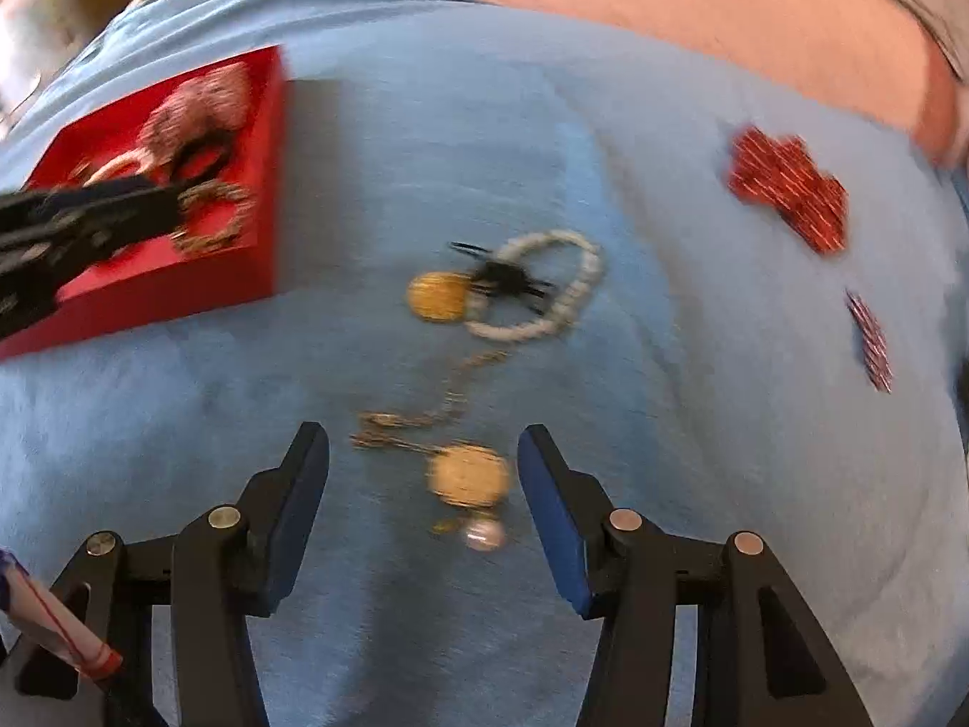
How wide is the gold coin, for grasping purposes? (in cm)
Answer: About 2.6 centimetres
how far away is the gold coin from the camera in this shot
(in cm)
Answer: About 18.9 centimetres
